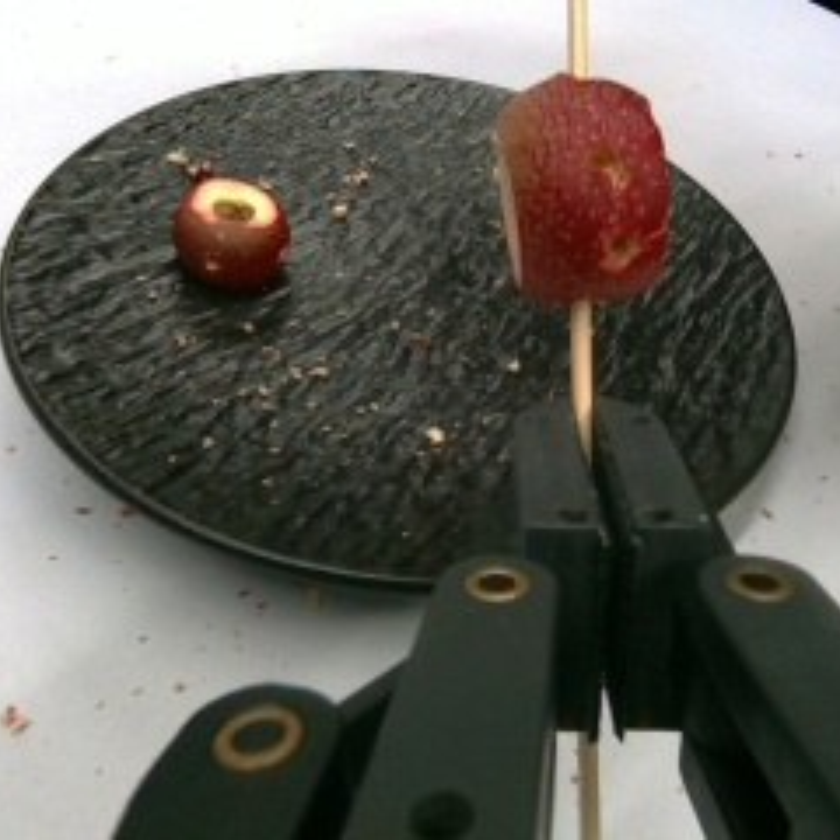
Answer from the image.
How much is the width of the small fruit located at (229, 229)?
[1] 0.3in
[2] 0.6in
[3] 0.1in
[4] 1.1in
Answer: [4] 1.1in
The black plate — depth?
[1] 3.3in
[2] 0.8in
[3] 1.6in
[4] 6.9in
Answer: [4] 6.9in
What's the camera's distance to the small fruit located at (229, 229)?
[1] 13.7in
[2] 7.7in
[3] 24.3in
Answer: [2] 7.7in
